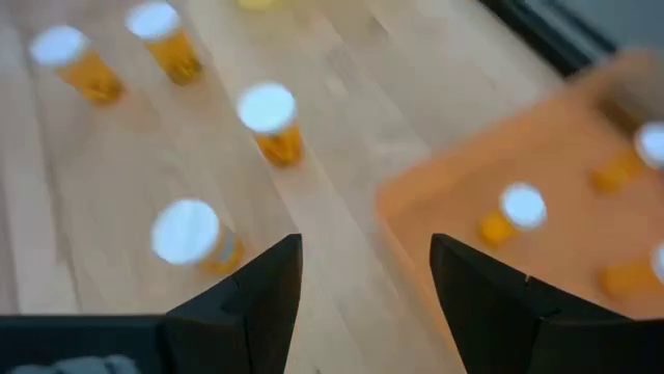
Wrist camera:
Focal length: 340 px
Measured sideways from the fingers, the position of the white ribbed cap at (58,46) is 26.5 centimetres left.
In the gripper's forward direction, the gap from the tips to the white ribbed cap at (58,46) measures 23.8 centimetres.
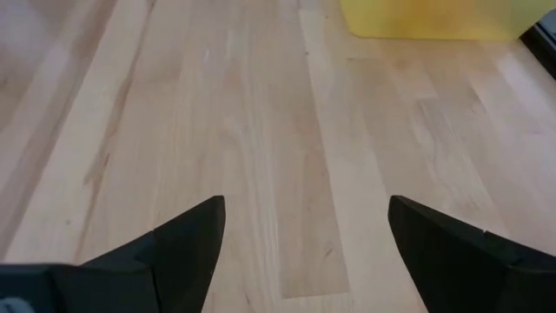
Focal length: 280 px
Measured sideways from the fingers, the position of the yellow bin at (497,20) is 25.8 centimetres right.
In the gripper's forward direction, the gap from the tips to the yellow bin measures 28.6 centimetres.
